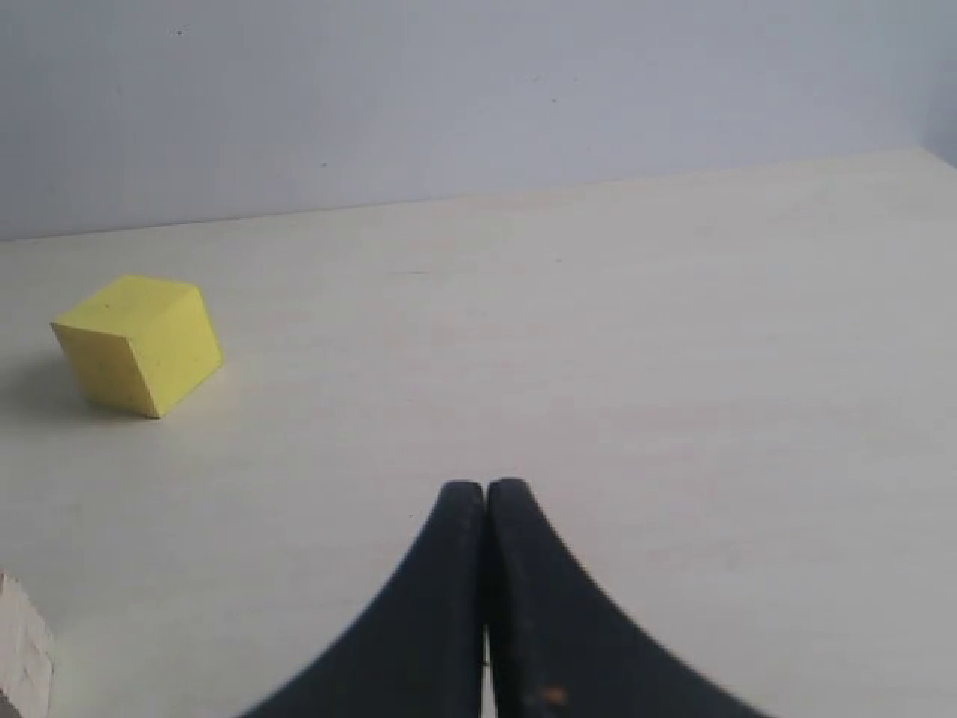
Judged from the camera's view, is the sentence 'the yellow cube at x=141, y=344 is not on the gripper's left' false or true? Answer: False.
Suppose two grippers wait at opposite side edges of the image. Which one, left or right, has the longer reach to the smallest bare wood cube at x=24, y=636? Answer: Right.
